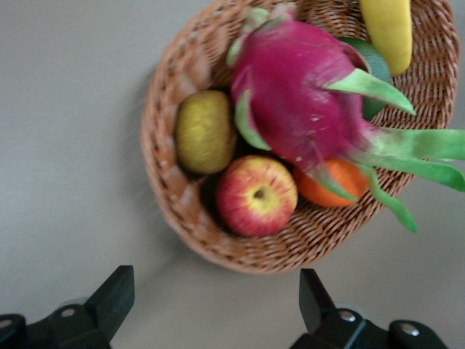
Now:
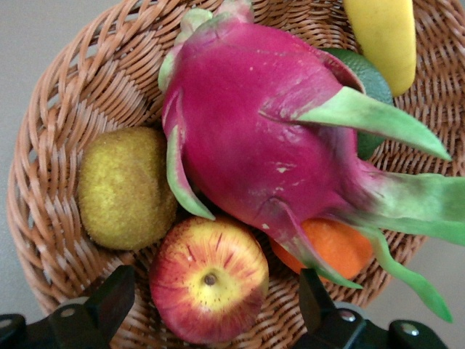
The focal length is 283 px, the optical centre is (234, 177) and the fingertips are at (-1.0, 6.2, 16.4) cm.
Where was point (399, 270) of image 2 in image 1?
[384, 197]
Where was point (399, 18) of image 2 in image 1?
[399, 19]
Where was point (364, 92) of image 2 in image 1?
[369, 72]
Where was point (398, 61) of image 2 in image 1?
[397, 49]
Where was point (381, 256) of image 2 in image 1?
[373, 186]
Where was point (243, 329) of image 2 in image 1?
[279, 227]
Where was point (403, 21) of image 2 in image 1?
[402, 21]
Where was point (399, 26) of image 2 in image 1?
[399, 24]
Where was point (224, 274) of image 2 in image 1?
[269, 190]
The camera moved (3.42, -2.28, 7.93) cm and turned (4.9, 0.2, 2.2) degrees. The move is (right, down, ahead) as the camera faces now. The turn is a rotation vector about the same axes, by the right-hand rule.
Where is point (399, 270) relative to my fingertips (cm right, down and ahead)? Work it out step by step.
In image 1: (384, 197)
Lens distortion: small
With the camera's turn undone = (384, 197) rotated by (-4.9, -0.2, -2.2) degrees = (385, 216)
Disparity in y = 216 − 270 = -54 px
Pixels from centre = 216 − 177 = 39 px
Depth = (focal length × move down − pixels from centre × move ahead) ÷ disparity = (283 × (-2.28) − 39 × 7.93) ÷ (-54) = (-645.24 − 309.27) ÷ (-54) = -954.51 ÷ (-54) = 17.7 cm
Right of the camera ≈ 10.5 cm
Down from the camera ≈ 5.9 cm
From the fingertips = (right, down, depth) − fingertips = (10.5, 5.9, 17.7) − (-1.0, 6.2, 16.4) = (11.5, -0.3, 1.3) cm
Is that point where the fingertips would close? no
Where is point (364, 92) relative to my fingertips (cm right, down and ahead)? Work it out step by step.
In image 1: (369, 72)
Lens distortion: small
With the camera's turn undone = (369, 72) rotated by (-4.9, -0.2, -2.2) degrees = (360, 94)
Disparity in x = 360 − 364 = -4 px, too small to triangulate
Estimated depth ≈ 16.5 cm
Right of the camera = (x − centre x) × depth ÷ focal length = (364 − 234) × 16.5 ÷ 283 = 7.6 cm
Down from the camera = (y − centre y) × depth ÷ focal length = (92 − 177) × 16.5 ÷ 283 = -5.0 cm
From the fingertips = (right, down, depth) − fingertips = (7.6, -5.0, 16.5) − (-1.0, 6.2, 16.4) = (8.6, -11.2, 0.1) cm
Is that point where the fingertips would close? no
